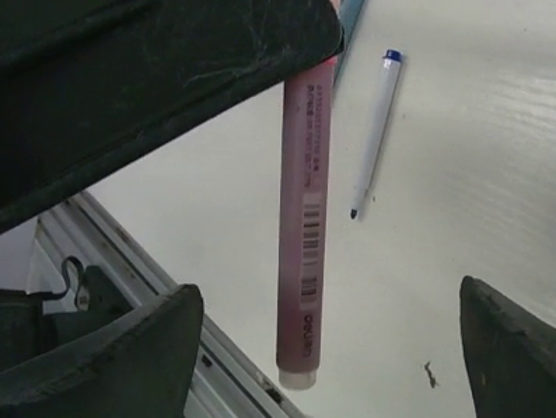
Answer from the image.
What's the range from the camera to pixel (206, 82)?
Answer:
10.6 centimetres.
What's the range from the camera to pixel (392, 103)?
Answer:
27.7 centimetres.
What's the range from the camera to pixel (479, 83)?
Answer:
23.6 centimetres.
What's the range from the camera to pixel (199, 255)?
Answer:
42.4 centimetres.
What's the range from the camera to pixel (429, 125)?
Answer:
25.7 centimetres.
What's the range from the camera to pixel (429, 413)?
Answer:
24.7 centimetres.
